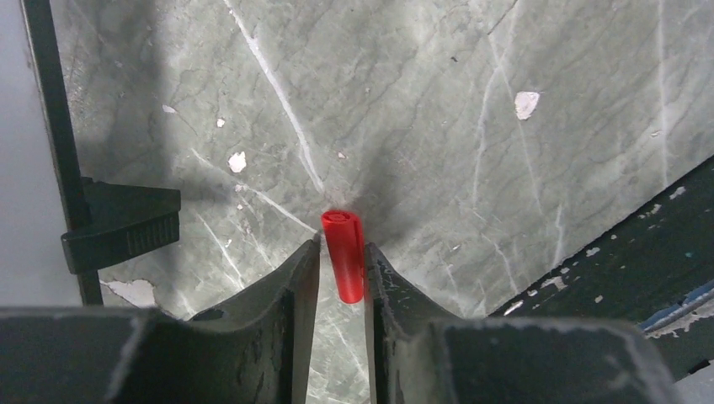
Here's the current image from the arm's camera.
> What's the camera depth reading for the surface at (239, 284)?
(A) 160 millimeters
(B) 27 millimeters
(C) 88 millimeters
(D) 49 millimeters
A
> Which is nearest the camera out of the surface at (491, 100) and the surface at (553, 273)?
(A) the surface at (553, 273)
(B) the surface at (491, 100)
B
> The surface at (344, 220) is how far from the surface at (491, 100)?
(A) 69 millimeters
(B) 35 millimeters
A
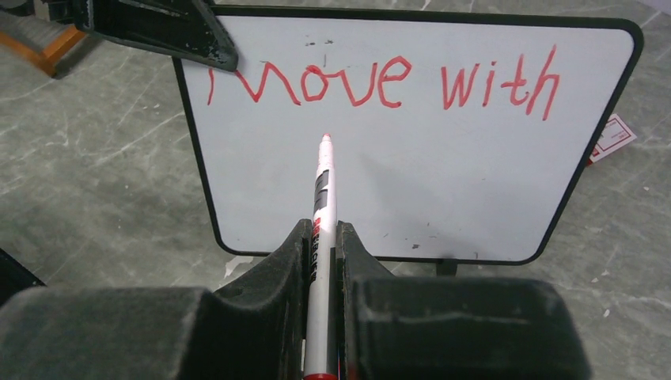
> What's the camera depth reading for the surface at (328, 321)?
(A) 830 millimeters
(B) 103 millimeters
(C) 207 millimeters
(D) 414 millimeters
B
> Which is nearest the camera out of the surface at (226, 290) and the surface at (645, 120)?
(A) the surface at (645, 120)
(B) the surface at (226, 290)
B
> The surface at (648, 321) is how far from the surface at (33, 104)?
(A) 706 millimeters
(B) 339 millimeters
A
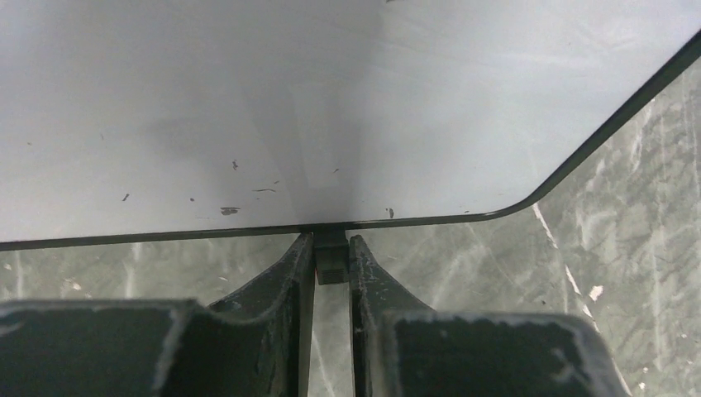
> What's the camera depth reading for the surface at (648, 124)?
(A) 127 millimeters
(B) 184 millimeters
B
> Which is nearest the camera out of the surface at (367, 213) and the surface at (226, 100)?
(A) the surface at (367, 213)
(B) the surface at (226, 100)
B
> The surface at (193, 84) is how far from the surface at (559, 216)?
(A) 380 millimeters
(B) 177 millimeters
B
